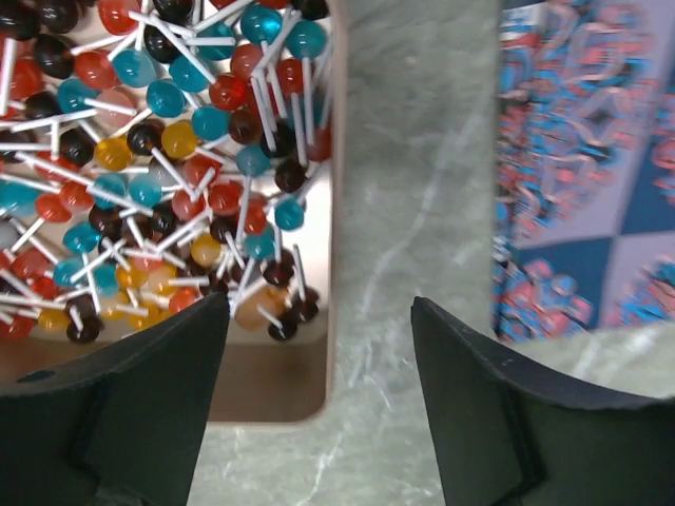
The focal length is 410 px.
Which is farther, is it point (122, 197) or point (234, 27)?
point (122, 197)

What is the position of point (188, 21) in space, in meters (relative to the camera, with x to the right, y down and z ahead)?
(-0.054, -0.085, 0.149)

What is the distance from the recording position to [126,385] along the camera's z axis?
80mm

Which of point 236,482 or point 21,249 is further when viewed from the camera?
point 236,482

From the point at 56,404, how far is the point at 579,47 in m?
0.200

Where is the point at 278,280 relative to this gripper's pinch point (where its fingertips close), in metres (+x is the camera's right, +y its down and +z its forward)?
(-0.022, -0.005, 0.056)

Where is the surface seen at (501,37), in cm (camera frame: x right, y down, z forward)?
(6.5, -8.6, 16.0)

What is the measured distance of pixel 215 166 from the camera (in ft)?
0.585

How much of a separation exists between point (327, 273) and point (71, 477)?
15.6 cm

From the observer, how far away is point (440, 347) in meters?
0.112

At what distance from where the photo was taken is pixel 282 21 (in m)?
0.146

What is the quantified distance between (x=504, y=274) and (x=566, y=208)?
0.142 feet

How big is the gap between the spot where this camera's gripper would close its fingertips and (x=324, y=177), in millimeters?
67

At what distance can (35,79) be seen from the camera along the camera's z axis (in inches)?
6.18

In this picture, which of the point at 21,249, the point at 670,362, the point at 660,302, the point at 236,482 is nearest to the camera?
the point at 21,249

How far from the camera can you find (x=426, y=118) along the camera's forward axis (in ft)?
0.582

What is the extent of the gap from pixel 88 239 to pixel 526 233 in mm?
209

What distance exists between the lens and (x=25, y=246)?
0.659ft

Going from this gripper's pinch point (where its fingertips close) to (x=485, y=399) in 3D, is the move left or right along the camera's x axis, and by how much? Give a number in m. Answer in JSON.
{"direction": "right", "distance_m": 0.034}

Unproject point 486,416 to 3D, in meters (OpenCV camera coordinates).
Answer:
(0.028, 0.030, 0.077)

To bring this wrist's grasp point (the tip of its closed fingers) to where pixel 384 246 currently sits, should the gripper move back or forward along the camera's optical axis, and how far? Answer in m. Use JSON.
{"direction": "forward", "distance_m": 0.061}

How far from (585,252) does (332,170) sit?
0.458 ft

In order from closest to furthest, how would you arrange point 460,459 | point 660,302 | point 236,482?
point 460,459, point 660,302, point 236,482

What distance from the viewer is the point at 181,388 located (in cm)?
10.8

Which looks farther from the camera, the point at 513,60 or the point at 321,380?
the point at 321,380

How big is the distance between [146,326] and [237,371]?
2.15 inches

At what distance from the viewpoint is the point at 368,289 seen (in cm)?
22.3
